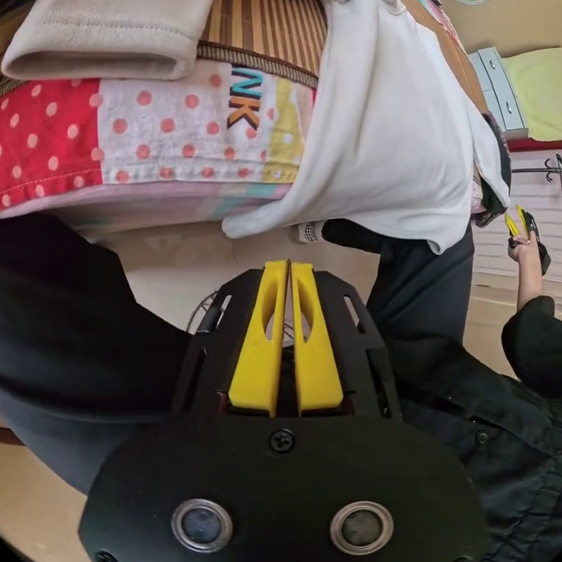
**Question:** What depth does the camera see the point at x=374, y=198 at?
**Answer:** 369 millimetres.

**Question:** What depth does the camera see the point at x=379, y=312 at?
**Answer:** 614 millimetres.

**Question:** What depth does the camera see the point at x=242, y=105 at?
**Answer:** 175 millimetres.

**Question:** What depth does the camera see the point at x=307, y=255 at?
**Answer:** 1403 millimetres.

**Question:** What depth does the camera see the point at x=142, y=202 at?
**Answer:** 220 millimetres.

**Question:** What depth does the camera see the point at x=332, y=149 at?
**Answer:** 243 millimetres.

